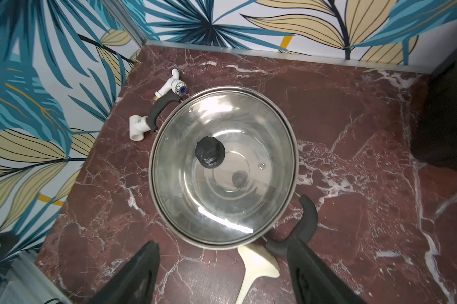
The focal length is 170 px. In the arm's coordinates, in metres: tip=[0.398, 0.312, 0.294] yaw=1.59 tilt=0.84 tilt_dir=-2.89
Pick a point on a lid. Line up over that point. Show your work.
Lid: at (235, 131)
Spot straight below the gripper: (252, 227)
Error right in the image ≈ -0.031 m
Error up in the image ≈ 0.183 m
Image right, in the arm's axes = (cos(yaw), sin(yaw)) = (cos(1.59), sin(1.59)) = (-0.019, 1.000)
Image up, in the arm's axes = (-sin(yaw), cos(yaw)) = (-1.000, -0.019)
Move = error right × image right + error up × image up = -0.031 × (-0.019, 1.000) + 0.183 × (-1.000, -0.019) = (-0.182, -0.034) m
Goal = tip + move = (0.398, 0.312) + (-0.182, -0.034) = (0.216, 0.278) m
Length of the move = √((-0.182)² + (-0.034)²) = 0.185 m
Lined up already (within 0.02 m)? 0.185 ≥ 0.02, so no
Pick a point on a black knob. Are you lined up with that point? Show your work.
Black knob: at (210, 152)
Spot straight below the gripper: (252, 227)
Error right in the image ≈ -0.050 m
Error up in the image ≈ 0.097 m
Image right, in the arm's axes = (cos(yaw), sin(yaw)) = (cos(1.59), sin(1.59)) = (-0.019, 1.000)
Image up, in the arm's axes = (-sin(yaw), cos(yaw)) = (-1.000, -0.019)
Move = error right × image right + error up × image up = -0.050 × (-0.019, 1.000) + 0.097 × (-1.000, -0.019) = (-0.096, -0.052) m
Goal = tip + move = (0.398, 0.312) + (-0.096, -0.052) = (0.302, 0.260) m
Length of the move = √((-0.096)² + (-0.052)²) = 0.109 m
Lined up (within 0.02 m)? 0.109 ≥ 0.02, so no
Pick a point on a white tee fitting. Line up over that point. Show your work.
White tee fitting: at (139, 127)
Spot straight below the gripper: (252, 227)
Error right in the image ≈ -0.296 m
Error up in the image ≈ 0.224 m
Image right, in the arm's axes = (cos(yaw), sin(yaw)) = (cos(1.59), sin(1.59)) = (-0.019, 1.000)
Image up, in the arm's axes = (-sin(yaw), cos(yaw)) = (-1.000, -0.019)
Move = error right × image right + error up × image up = -0.296 × (-0.019, 1.000) + 0.224 × (-1.000, -0.019) = (-0.218, -0.300) m
Goal = tip + move = (0.398, 0.312) + (-0.218, -0.300) = (0.180, 0.012) m
Length of the move = √((-0.218)² + (-0.300)²) = 0.371 m
Lined up already (within 0.02 m)? 0.371 ≥ 0.02, so no
